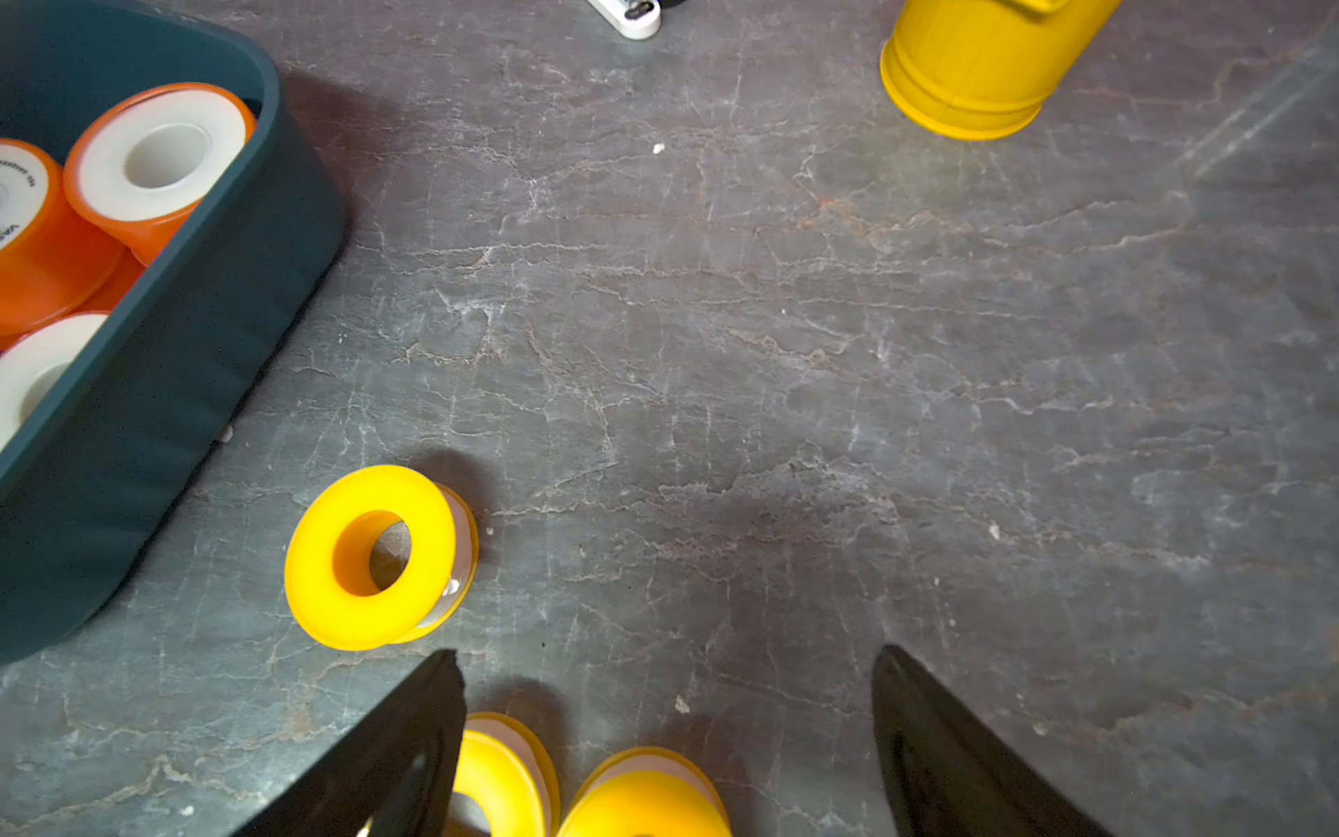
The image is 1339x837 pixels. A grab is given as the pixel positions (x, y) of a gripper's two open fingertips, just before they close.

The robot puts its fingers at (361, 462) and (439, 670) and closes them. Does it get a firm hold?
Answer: Yes

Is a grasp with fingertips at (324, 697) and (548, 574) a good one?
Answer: No

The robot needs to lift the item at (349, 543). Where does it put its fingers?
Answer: [[365, 681], [431, 451]]

